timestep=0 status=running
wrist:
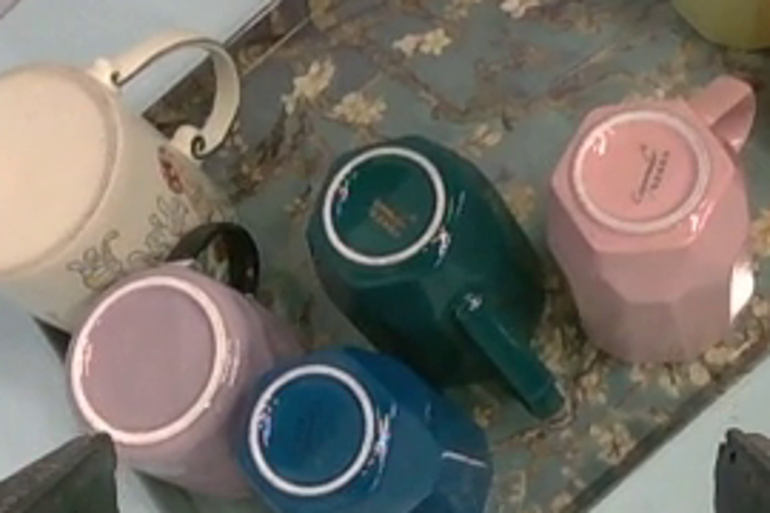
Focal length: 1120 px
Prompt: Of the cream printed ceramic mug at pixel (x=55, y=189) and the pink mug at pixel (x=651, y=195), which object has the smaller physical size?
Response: The pink mug

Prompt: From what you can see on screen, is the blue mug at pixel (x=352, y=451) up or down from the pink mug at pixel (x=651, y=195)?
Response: Down

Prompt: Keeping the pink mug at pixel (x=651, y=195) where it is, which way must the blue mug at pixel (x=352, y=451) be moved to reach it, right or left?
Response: Right

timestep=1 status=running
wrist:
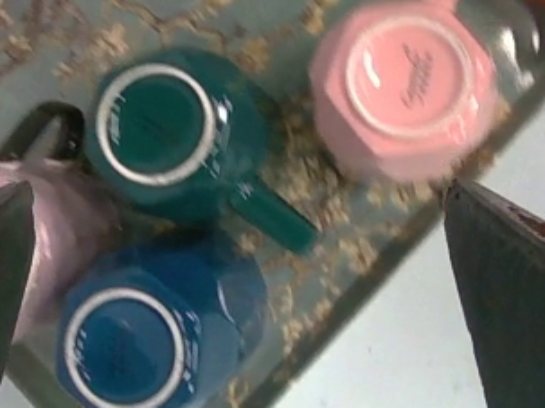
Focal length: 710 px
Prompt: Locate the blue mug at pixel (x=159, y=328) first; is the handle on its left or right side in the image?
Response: Right

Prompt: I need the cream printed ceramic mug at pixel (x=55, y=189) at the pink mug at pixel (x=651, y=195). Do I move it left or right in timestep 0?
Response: Right

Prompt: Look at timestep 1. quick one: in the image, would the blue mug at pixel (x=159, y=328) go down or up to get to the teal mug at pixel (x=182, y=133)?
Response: Up

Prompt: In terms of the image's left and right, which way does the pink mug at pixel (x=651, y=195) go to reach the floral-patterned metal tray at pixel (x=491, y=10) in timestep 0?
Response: Left

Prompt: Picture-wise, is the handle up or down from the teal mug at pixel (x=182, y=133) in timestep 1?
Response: Down

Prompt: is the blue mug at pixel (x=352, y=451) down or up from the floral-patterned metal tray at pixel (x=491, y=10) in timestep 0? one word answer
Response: Down

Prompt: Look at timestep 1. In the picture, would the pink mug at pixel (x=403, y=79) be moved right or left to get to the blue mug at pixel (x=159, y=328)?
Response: Left

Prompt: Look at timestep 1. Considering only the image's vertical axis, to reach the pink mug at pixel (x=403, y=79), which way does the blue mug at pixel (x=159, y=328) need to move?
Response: Up

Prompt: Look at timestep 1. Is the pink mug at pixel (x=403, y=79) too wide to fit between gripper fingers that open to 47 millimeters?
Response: Yes

